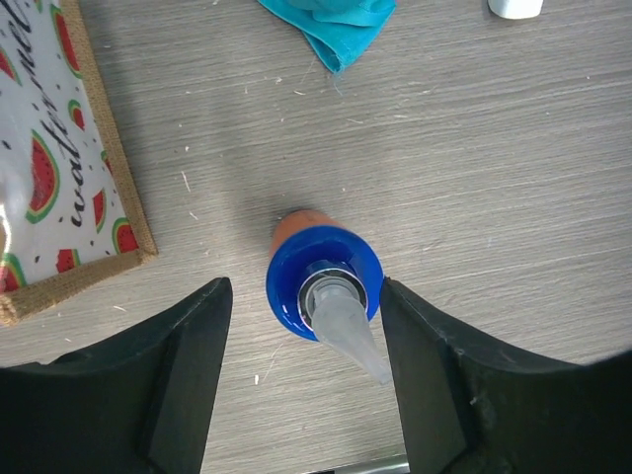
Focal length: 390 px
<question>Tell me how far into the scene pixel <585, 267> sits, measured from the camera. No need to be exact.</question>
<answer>13 inches, roughly.</answer>
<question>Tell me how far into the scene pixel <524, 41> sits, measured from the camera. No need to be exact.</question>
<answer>12 inches, roughly.</answer>
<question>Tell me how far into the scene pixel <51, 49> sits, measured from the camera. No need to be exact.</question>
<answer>9 inches, roughly.</answer>
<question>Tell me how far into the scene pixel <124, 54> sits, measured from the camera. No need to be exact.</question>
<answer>11 inches, roughly.</answer>
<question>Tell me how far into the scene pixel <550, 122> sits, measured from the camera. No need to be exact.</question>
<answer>12 inches, roughly.</answer>
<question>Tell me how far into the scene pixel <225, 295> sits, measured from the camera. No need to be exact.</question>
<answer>6 inches, roughly.</answer>
